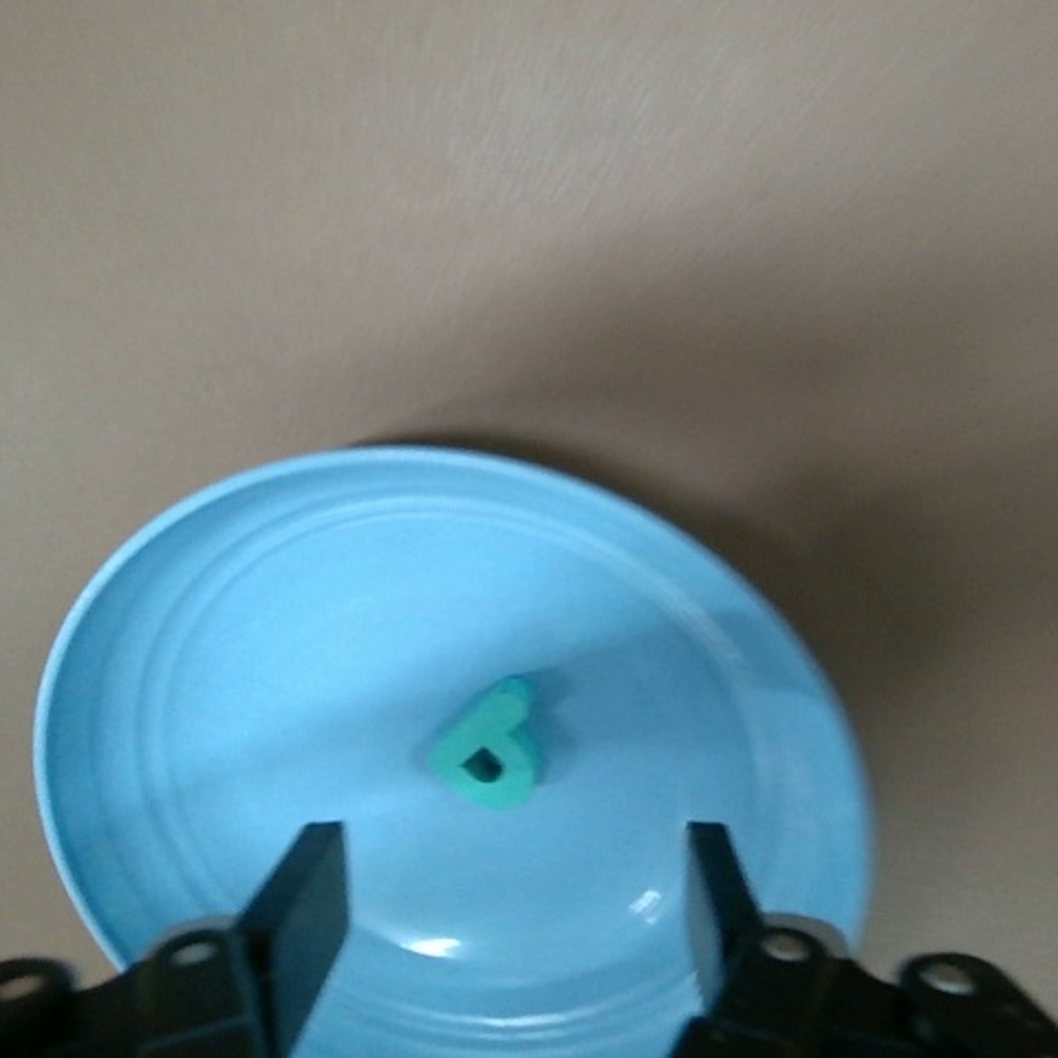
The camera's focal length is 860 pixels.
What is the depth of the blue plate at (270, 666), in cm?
19.8
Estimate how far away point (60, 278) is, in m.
0.19
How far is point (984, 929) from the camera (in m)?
0.22
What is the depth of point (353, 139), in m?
0.17
